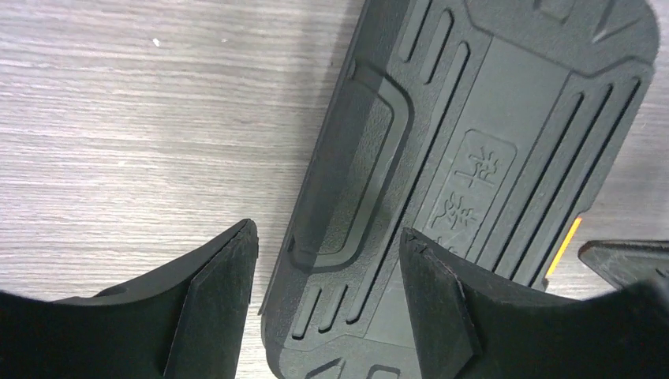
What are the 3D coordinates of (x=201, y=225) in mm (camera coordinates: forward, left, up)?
(217, 85, -22)

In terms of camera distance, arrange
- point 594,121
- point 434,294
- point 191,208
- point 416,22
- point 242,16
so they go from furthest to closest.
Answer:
point 191,208 → point 242,16 → point 594,121 → point 416,22 → point 434,294

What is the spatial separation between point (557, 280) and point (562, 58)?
0.19m

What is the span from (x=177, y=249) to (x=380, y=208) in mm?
141

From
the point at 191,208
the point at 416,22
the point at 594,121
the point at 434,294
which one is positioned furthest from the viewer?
the point at 191,208

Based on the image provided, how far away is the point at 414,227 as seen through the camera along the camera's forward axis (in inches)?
6.41

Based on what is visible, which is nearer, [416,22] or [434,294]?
[434,294]

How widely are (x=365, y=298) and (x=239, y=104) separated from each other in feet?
0.43

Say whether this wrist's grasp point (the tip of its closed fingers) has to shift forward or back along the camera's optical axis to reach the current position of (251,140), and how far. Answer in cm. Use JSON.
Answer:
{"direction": "forward", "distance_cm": 5.7}

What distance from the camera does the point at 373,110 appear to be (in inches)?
5.66

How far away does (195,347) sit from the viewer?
82 mm

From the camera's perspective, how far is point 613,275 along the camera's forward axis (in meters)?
0.20

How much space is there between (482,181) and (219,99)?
0.15m

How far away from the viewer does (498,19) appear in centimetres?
13.9

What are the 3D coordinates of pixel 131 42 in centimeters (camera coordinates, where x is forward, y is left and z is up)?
(18.4, 11.1, 8.1)

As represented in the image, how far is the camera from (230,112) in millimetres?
200

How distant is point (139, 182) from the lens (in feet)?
0.67

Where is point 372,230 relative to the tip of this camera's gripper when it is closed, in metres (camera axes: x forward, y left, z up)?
(0.012, -0.021, -0.001)

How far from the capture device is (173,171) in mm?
206

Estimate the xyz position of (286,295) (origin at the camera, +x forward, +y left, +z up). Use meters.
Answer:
(0.165, 0.023, -0.051)

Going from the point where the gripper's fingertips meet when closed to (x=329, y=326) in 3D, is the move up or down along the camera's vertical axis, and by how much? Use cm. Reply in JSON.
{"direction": "down", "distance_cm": 5.0}

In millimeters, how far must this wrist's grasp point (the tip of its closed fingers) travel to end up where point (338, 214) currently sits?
11

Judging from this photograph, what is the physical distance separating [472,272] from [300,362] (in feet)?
0.40

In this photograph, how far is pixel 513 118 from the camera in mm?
152

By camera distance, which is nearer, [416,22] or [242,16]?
[416,22]

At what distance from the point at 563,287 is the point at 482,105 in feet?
0.67
